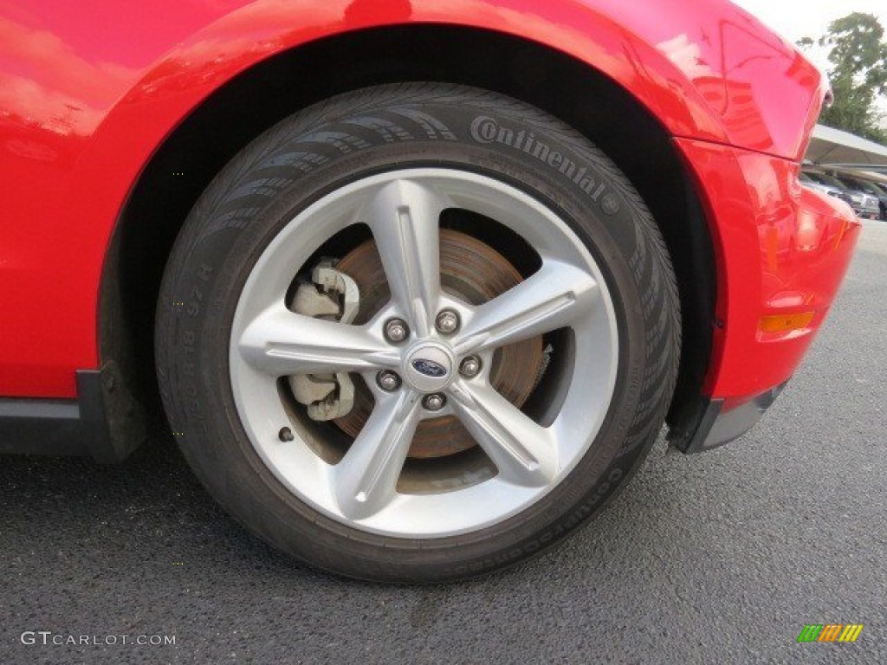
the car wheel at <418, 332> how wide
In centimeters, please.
68

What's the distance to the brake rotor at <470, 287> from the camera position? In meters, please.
1.21

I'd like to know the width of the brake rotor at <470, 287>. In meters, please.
0.31

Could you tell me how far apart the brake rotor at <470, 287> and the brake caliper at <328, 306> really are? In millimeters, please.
198

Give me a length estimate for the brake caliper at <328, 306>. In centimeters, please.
22

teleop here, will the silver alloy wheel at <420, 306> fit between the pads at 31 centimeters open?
No.

